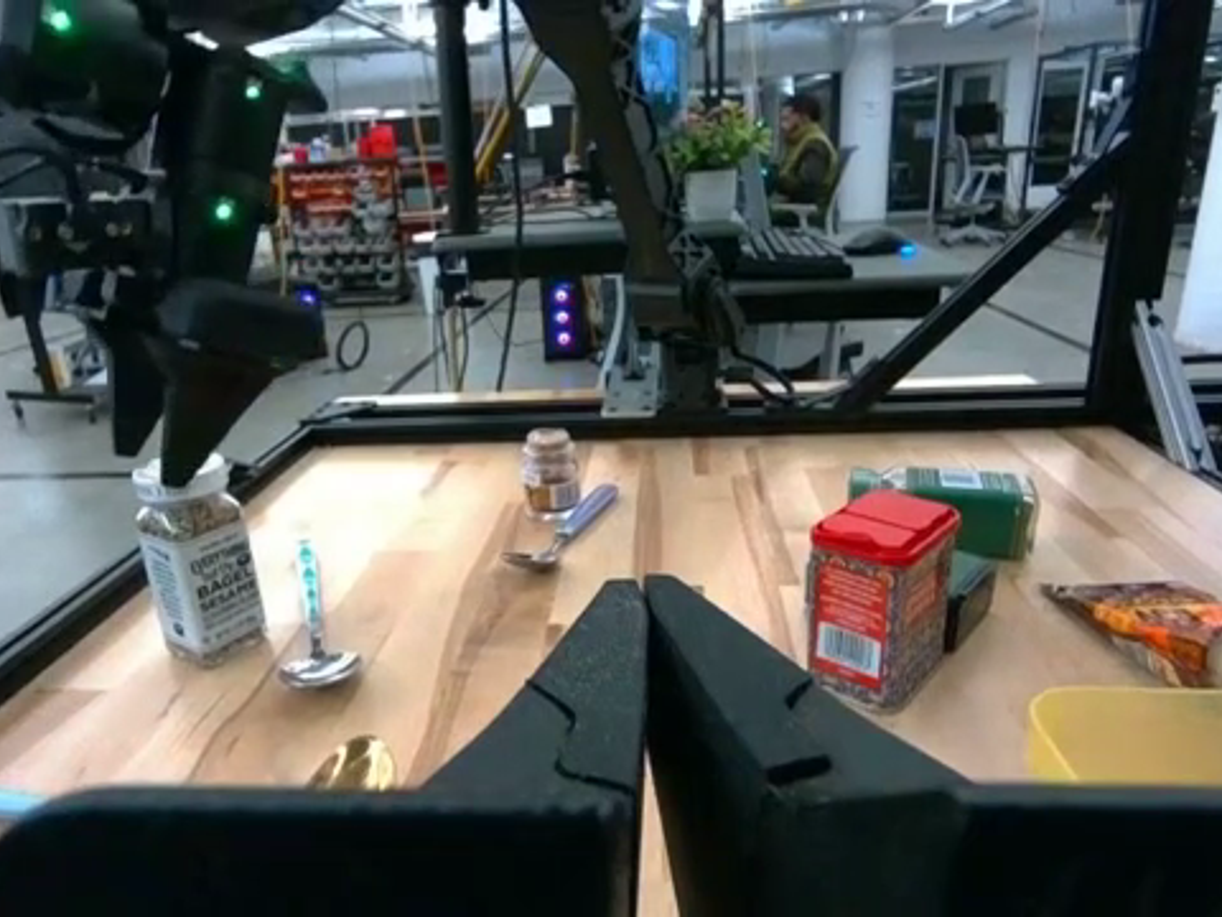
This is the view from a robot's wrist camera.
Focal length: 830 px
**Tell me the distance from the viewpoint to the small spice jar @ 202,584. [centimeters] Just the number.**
43.4

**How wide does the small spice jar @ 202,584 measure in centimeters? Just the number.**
5.4

